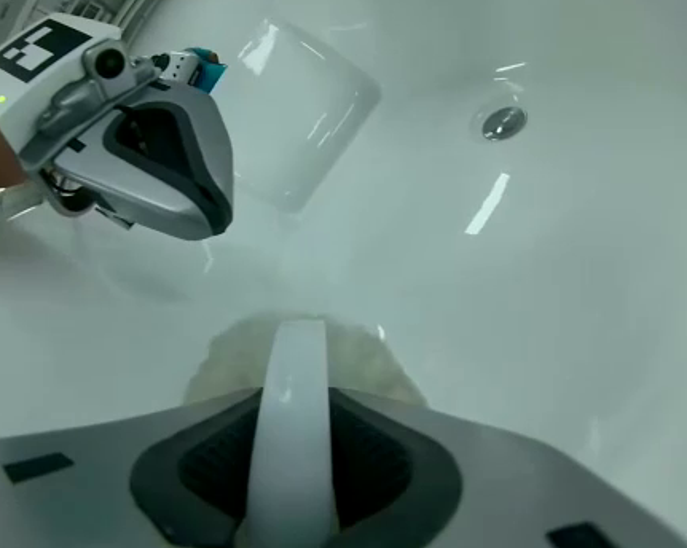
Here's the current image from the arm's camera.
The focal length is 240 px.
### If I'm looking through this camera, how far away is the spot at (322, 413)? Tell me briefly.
Somewhere near 88mm.

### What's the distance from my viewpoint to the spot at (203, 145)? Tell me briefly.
91mm or so.

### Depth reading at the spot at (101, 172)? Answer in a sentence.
I'd estimate 67mm.

